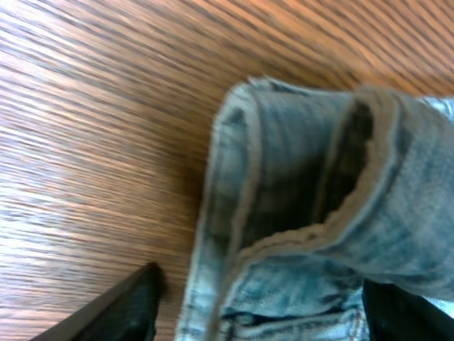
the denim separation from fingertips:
48 mm
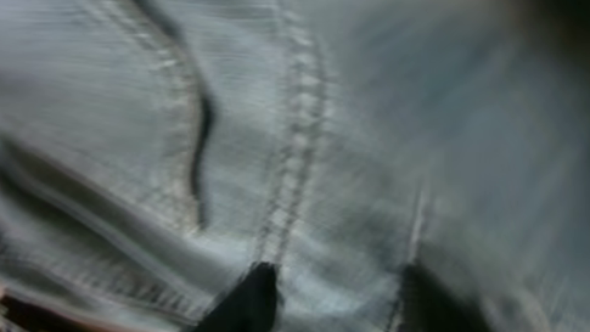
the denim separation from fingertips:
68 mm
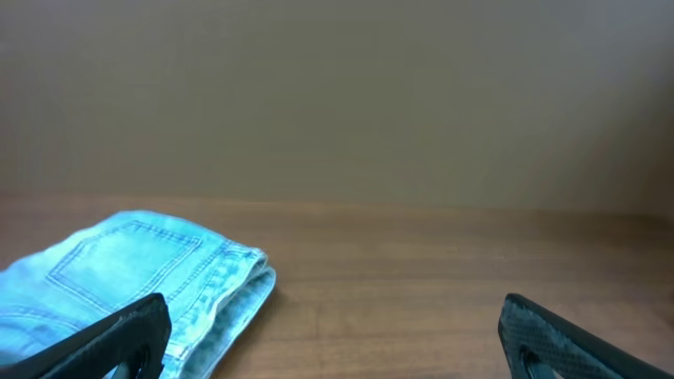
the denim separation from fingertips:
391 mm
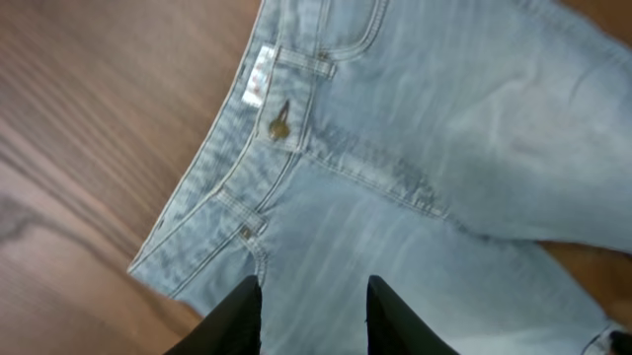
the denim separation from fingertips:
273 mm
